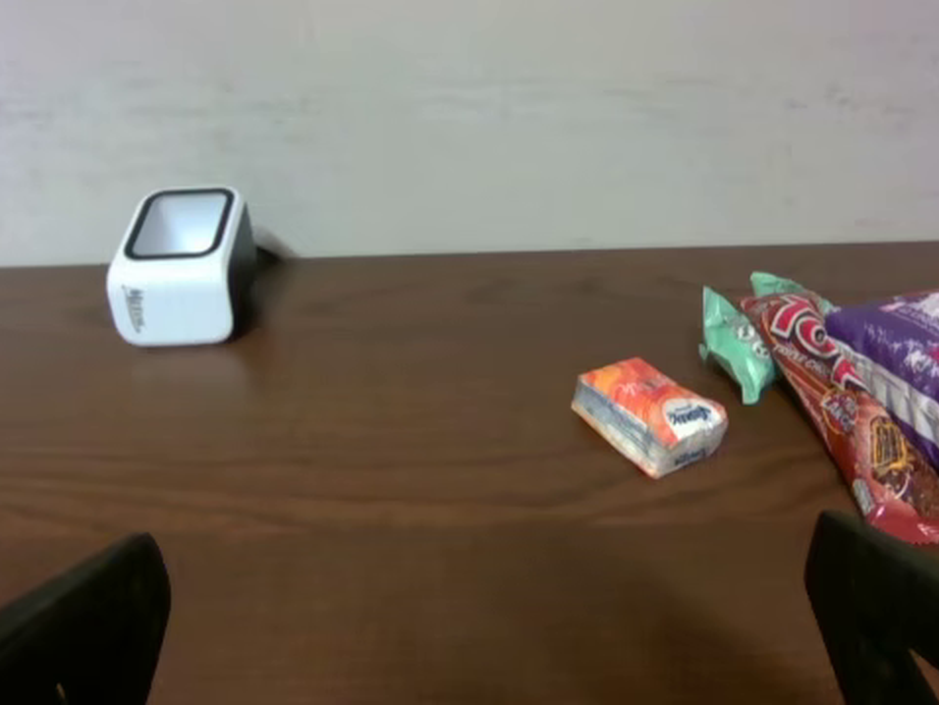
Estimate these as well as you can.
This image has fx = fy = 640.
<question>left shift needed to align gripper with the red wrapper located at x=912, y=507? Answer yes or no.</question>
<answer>No</answer>
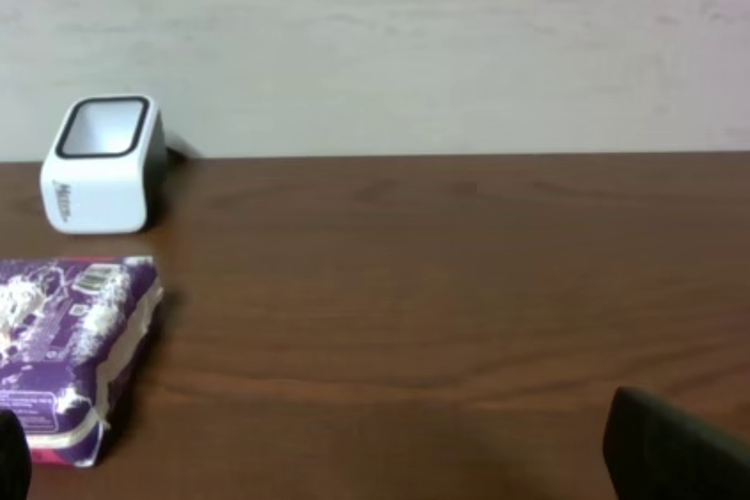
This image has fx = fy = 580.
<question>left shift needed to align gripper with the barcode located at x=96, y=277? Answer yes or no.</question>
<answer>Yes</answer>
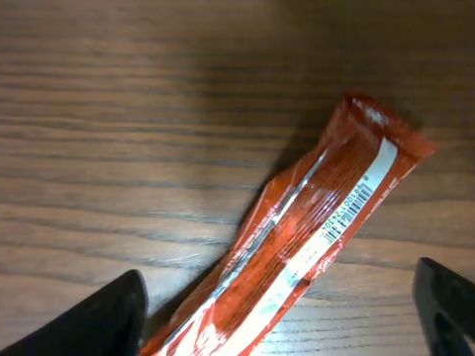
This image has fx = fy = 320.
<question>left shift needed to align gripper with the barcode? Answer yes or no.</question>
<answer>No</answer>
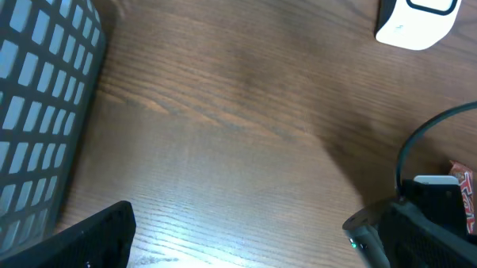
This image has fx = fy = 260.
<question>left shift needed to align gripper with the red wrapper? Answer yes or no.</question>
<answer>No</answer>
